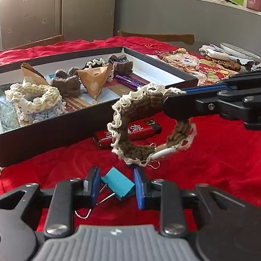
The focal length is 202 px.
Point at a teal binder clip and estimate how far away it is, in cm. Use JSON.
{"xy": [117, 185], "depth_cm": 15.0}
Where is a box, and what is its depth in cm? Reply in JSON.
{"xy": [92, 124], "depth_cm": 22.4}
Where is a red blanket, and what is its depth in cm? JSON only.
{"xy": [227, 167], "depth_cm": 19.7}
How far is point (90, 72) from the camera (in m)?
0.296
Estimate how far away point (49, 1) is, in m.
1.154
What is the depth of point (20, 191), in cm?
8.7
